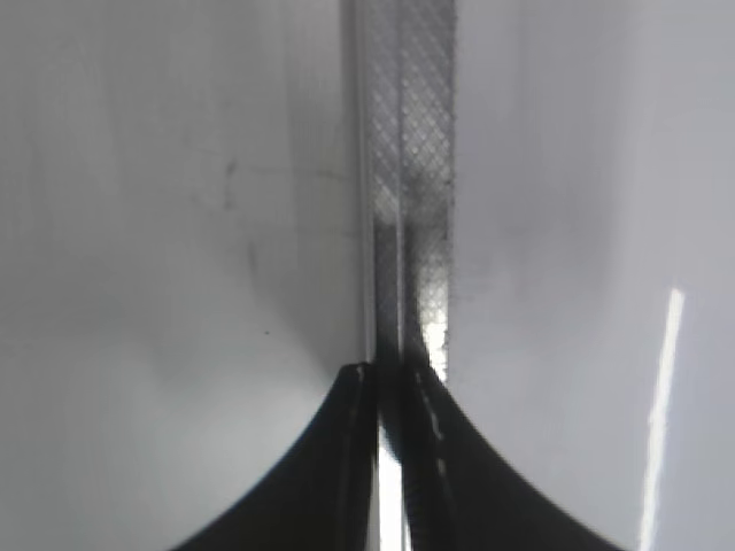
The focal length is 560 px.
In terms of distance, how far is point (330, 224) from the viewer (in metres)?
0.111

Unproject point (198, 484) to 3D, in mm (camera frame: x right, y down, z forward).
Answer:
(-38, 51, 126)

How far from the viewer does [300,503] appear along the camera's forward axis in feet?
0.232

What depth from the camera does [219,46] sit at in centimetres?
9.8

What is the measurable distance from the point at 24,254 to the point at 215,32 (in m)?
0.054

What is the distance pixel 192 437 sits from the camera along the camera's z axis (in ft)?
0.403

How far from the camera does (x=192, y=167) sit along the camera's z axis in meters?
0.104

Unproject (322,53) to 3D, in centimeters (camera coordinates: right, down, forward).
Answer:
(-0.8, -3.6, 10.1)

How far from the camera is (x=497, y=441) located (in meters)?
0.130

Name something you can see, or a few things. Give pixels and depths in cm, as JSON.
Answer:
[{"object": "silver frame strip", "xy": [408, 173], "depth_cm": 10.9}]

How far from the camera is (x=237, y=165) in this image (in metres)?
0.105

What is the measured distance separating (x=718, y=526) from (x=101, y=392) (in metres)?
0.156

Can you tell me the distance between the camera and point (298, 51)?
3.95 inches

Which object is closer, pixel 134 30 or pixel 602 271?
pixel 134 30

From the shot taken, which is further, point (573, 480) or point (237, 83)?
point (573, 480)

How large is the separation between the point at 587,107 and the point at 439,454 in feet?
0.249

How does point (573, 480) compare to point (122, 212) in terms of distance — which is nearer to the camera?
point (122, 212)
